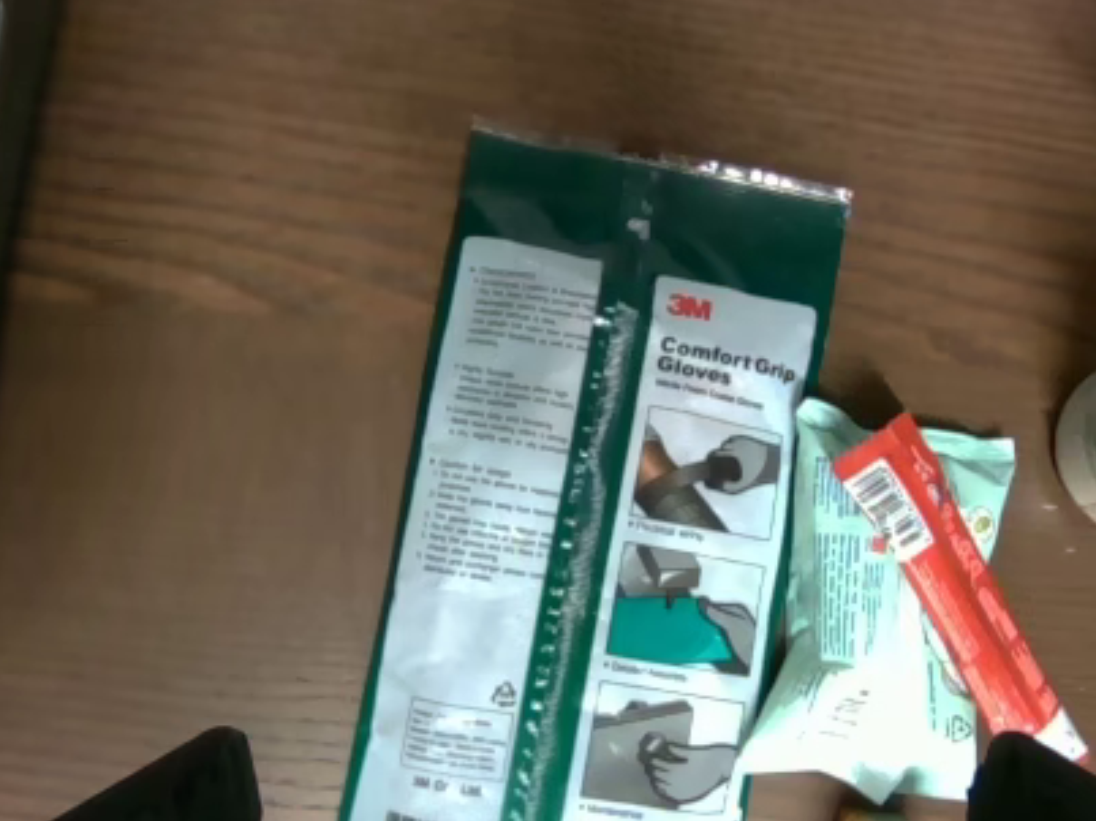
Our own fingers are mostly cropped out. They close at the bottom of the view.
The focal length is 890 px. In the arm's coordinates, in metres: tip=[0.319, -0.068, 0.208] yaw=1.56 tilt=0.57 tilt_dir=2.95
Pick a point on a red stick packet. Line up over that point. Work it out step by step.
Red stick packet: pixel (887, 471)
Going straight down, the gripper lands at: (535, 632)
Gap right in the picture ≈ 0.111 m
Gap up in the picture ≈ 0.053 m
Picture right, in the arm's axes = (cos(yaw), sin(yaw)) = (cos(1.56), sin(1.56)) = (0.011, 1.000)
Picture up, in the arm's axes = (-sin(yaw), cos(yaw)) = (-1.000, 0.011)
Move = gap right * picture right + gap up * picture up = 0.111 * (0.011, 1.000) + 0.053 * (-1.000, 0.011) = (-0.052, 0.112) m
New position = tip + move = (0.319, -0.068) + (-0.052, 0.112) = (0.267, 0.044) m
Distance to move = sqrt((-0.052)^2 + 0.112^2) = 0.123 m
Lined up already (within 0.02 m)? 0.123 >= 0.02, so no
